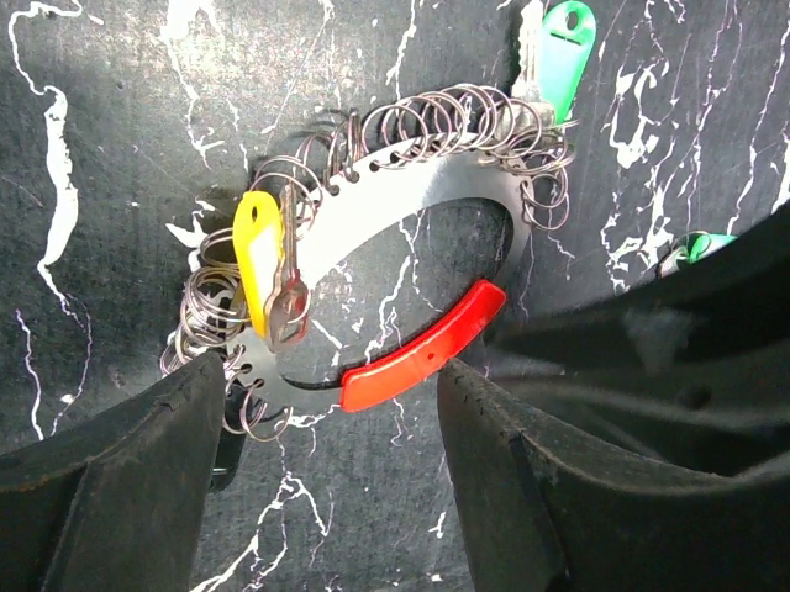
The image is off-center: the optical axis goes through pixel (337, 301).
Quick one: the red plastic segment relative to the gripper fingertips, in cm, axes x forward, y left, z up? (6.0, -1.9, -1.4)
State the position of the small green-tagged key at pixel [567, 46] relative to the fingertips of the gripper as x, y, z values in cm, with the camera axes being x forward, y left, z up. (4.6, -8.7, 11.2)
